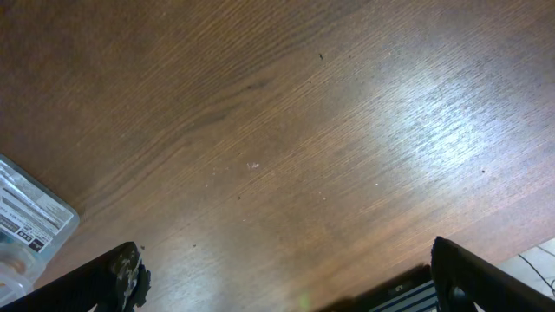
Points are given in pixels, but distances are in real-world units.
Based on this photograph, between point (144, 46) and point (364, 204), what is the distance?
0.27 metres

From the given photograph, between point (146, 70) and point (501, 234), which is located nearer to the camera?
point (146, 70)

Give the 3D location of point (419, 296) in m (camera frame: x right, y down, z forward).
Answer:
(0.187, 0.184, 0.362)

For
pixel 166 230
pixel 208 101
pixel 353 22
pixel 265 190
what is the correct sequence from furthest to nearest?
pixel 166 230 → pixel 265 190 → pixel 208 101 → pixel 353 22

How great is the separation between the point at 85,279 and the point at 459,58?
30.5 cm

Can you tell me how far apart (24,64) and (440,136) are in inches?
15.46

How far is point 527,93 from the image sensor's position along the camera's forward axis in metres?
0.27

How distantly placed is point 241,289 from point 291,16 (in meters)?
0.34

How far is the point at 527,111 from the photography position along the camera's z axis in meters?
0.28

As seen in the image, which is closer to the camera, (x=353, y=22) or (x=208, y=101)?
(x=353, y=22)

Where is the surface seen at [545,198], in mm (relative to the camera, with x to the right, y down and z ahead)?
(318, 50, 327)

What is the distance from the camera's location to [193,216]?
31.9 centimetres

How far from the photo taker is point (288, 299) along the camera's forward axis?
39.1 centimetres

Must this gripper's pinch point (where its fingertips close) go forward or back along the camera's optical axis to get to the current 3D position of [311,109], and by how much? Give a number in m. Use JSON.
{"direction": "forward", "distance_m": 0.173}

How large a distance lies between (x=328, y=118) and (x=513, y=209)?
0.26 metres

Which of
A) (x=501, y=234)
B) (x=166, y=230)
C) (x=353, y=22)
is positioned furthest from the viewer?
(x=501, y=234)

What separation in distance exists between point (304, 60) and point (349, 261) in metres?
0.26

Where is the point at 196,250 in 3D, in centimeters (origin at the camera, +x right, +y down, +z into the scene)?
(-9.6, 11.7, 34.3)

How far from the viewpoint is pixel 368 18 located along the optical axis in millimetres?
235

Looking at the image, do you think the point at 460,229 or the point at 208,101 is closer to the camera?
the point at 208,101

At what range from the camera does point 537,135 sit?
290 mm

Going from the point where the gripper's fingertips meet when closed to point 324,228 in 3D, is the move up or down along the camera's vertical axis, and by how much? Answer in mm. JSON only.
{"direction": "down", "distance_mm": 52}

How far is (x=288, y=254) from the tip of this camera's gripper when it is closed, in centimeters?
27.2

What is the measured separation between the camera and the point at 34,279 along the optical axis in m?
0.24

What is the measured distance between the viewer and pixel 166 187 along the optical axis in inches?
11.84

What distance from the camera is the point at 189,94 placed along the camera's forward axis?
0.843 feet

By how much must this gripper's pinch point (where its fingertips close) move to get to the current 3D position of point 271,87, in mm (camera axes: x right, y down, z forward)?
(-3, -97, 162)
